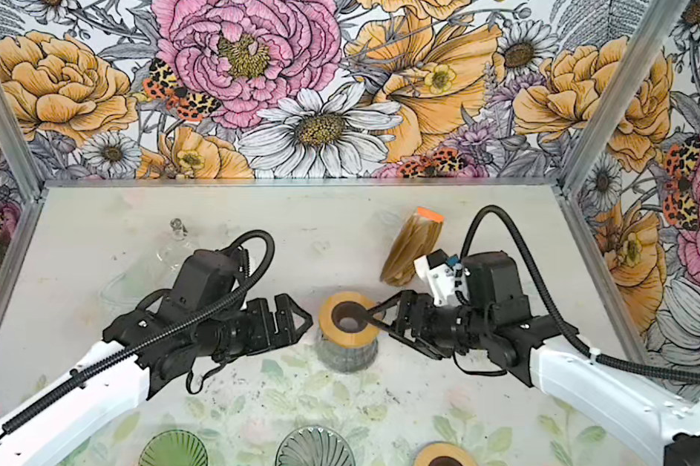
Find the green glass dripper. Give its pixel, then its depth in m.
(174, 464), 0.818 m
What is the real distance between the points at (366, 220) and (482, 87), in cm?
34.6
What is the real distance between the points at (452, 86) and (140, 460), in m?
0.87
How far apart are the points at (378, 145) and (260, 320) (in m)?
0.64
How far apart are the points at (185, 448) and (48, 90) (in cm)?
73.5
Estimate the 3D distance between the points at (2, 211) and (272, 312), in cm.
73.9
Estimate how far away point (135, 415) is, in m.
0.91
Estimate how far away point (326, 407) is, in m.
0.92
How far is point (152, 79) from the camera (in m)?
1.09
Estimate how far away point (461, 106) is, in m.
1.14
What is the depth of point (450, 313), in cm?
76.5
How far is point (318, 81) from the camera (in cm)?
109.7
